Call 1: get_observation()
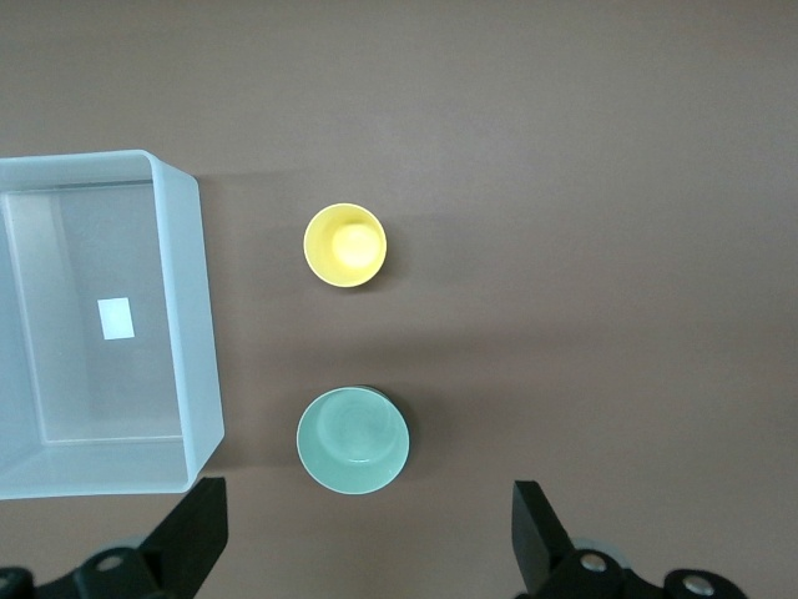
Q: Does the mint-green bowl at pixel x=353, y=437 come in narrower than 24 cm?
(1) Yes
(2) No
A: (1) Yes
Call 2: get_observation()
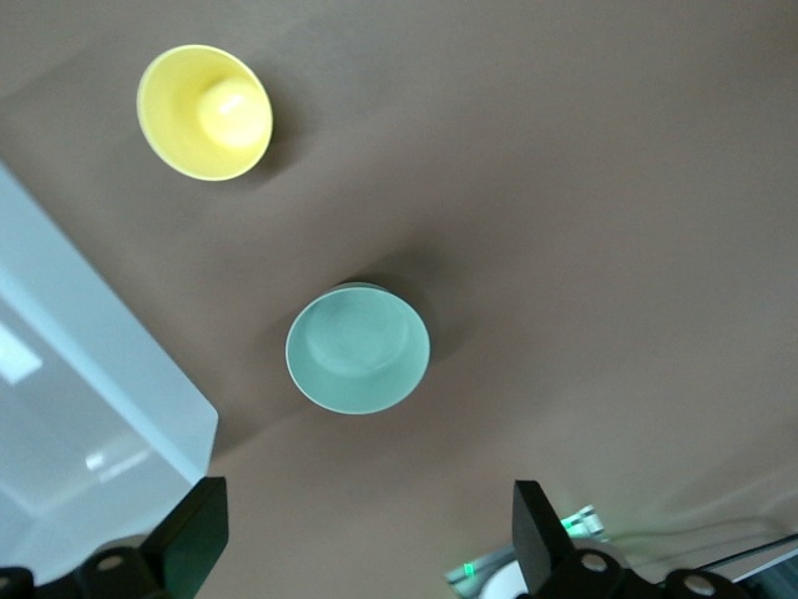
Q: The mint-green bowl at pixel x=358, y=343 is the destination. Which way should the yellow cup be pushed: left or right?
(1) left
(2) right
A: (2) right
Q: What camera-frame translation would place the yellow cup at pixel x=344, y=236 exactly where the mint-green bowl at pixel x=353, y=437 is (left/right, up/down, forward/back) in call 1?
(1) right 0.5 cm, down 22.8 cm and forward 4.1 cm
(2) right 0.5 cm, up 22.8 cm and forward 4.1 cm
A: (1) right 0.5 cm, down 22.8 cm and forward 4.1 cm
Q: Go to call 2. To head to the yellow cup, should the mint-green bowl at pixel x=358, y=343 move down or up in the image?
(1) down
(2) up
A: (2) up
